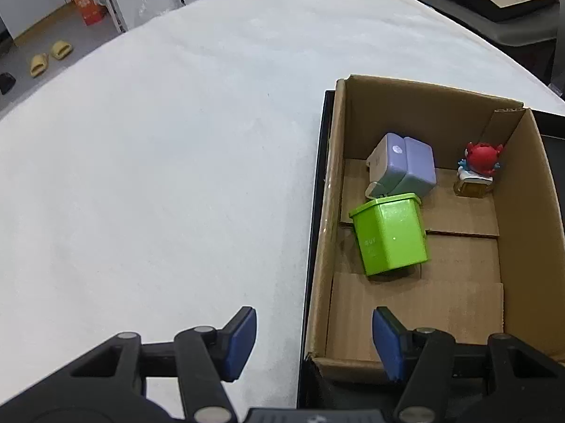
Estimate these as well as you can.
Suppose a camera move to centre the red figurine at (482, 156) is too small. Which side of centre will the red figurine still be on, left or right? right
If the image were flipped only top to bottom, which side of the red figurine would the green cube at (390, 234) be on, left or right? left
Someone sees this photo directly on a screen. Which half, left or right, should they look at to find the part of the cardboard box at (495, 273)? right
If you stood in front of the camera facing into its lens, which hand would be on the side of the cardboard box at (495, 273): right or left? left
